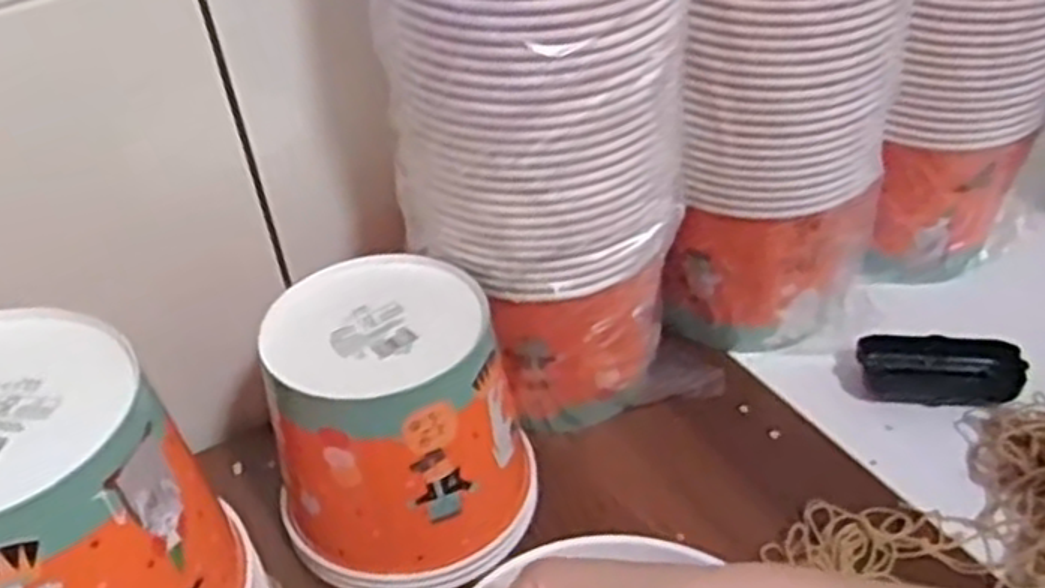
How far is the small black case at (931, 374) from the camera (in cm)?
69.7
